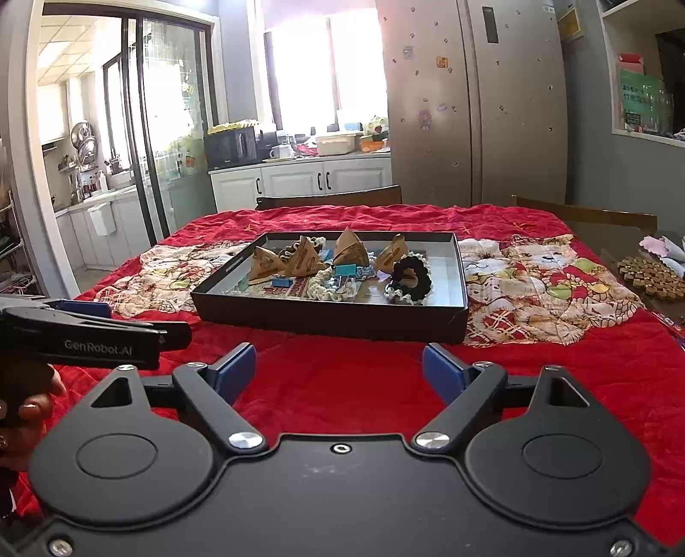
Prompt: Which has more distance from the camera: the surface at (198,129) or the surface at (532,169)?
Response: the surface at (198,129)

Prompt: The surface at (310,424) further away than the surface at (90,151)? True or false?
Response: false

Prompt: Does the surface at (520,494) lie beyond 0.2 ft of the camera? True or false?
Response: false

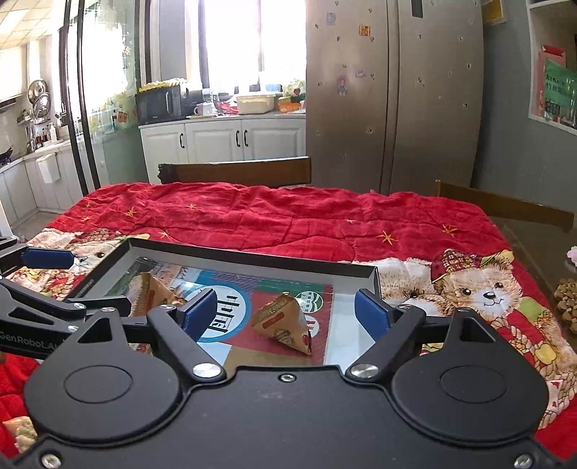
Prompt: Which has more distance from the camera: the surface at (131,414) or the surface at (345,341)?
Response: the surface at (345,341)

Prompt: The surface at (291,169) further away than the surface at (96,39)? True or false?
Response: false

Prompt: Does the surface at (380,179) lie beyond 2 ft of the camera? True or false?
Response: true

